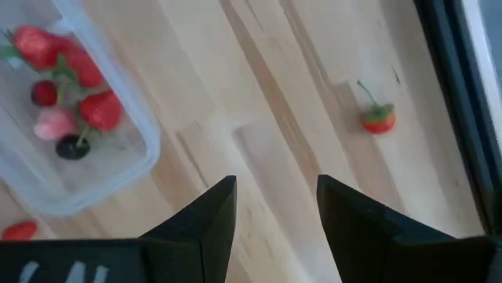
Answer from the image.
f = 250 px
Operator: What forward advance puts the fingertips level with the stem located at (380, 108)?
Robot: Approx. 124mm.
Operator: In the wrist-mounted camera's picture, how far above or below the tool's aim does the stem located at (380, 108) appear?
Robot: Up by 5mm.
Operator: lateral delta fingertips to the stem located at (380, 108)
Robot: Right by 99mm.
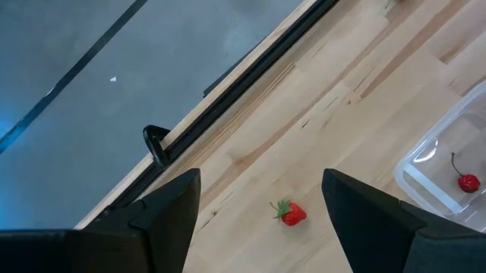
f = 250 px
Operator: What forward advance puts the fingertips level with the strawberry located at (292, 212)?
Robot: Approx. 191mm.
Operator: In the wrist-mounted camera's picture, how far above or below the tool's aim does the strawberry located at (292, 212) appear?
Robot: Down by 159mm.
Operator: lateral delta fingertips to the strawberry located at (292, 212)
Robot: Right by 56mm.
